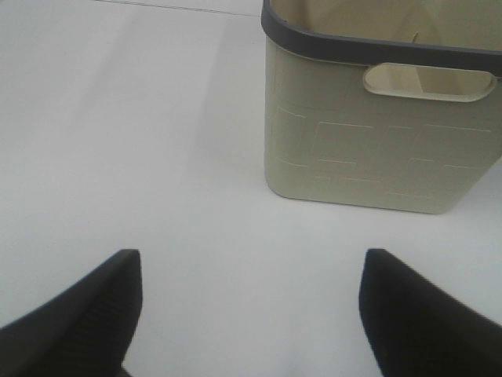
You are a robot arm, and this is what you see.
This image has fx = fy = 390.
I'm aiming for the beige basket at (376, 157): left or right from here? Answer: right
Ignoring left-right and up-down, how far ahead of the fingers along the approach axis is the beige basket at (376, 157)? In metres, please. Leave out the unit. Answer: 0.23
